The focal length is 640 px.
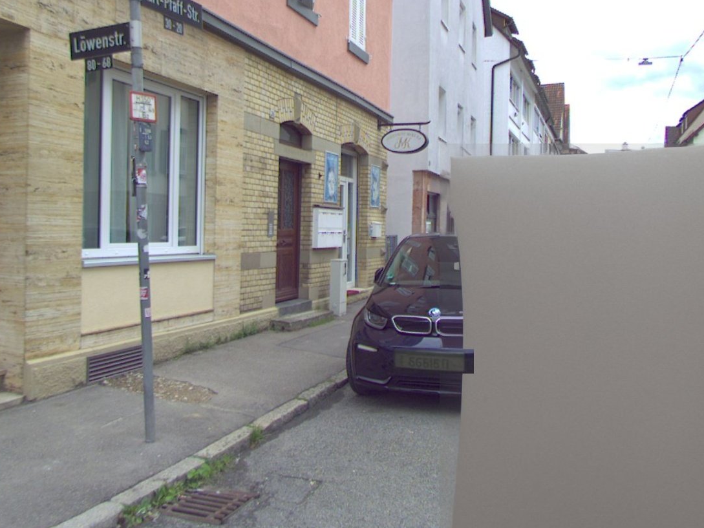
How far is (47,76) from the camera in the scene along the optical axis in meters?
5.41

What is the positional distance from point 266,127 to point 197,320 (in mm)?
2992

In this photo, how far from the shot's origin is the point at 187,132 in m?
8.04

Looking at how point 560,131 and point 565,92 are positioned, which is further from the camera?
point 565,92

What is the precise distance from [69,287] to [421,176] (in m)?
12.7

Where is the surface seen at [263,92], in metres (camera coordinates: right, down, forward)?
(-1.27, -2.36, 9.01)

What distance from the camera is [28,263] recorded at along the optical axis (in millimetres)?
5332

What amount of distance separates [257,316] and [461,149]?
541 inches

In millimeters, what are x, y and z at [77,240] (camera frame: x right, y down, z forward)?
(-2583, -205, 5822)

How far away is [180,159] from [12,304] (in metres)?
3.09

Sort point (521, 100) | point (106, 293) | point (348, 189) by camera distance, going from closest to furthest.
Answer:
point (106, 293) < point (348, 189) < point (521, 100)

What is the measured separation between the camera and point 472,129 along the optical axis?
911 inches

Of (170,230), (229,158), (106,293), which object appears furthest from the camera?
(229,158)

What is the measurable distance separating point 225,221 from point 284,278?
2.47 meters

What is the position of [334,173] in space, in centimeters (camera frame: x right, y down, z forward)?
(-33, -158, 1160)

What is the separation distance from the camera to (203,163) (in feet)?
26.3

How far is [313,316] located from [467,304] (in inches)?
181

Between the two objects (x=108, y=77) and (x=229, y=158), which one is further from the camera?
(x=229, y=158)

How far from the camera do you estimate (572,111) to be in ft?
267

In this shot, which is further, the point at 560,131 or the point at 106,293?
the point at 560,131

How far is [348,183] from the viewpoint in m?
13.1

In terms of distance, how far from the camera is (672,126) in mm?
82509

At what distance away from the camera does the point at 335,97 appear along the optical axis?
11426 millimetres
